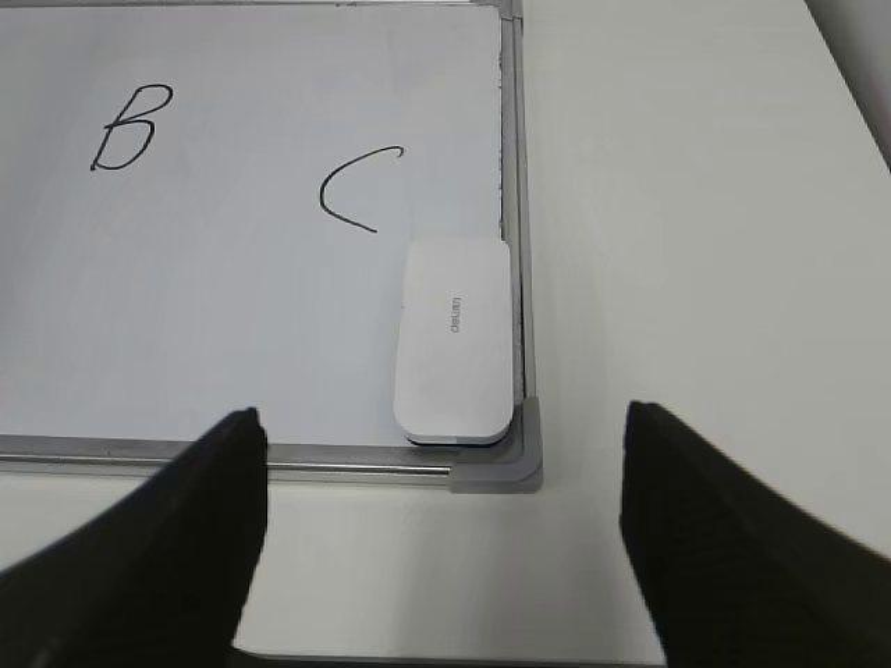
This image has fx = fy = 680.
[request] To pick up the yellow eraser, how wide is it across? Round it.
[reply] I'd need a view that shows the yellow eraser, and this one doesn't.
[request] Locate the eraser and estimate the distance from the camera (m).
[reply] <453, 338>, 0.37 m
